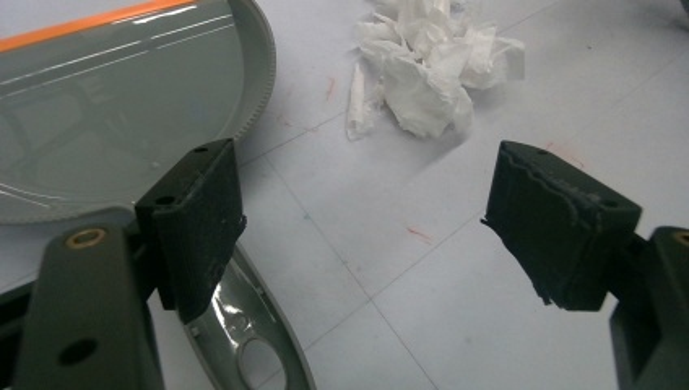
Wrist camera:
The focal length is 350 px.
distance from point (488, 299) to point (582, 44) (cm) ... 22.4
farther from camera (point (257, 64) vs point (556, 221)) ... point (257, 64)
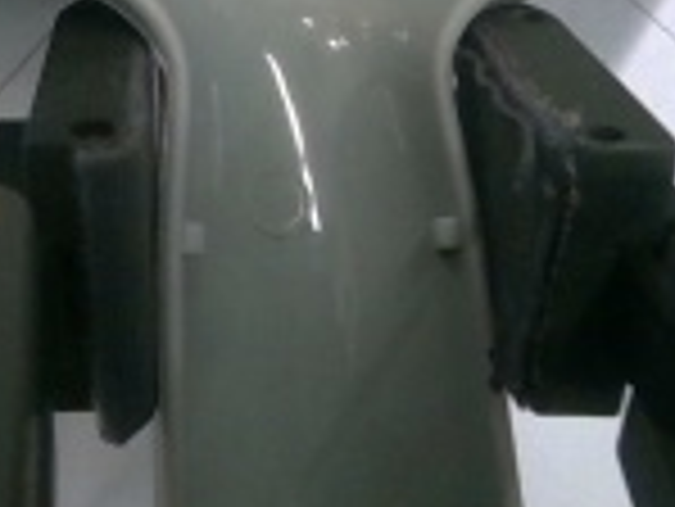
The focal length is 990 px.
distance from point (455, 192) to point (224, 445) (cm) ... 3.1
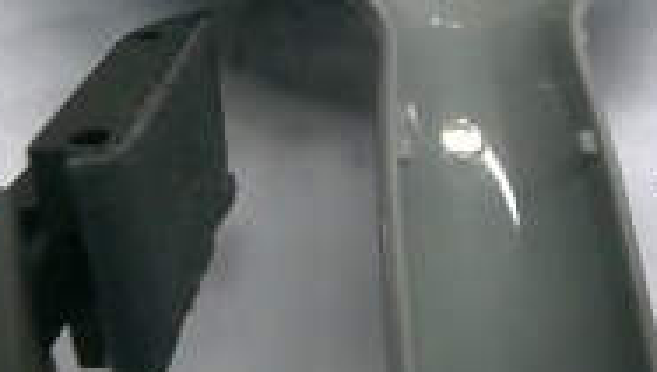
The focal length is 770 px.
distance from point (630, 156) to point (198, 114) (cm) ... 7.4
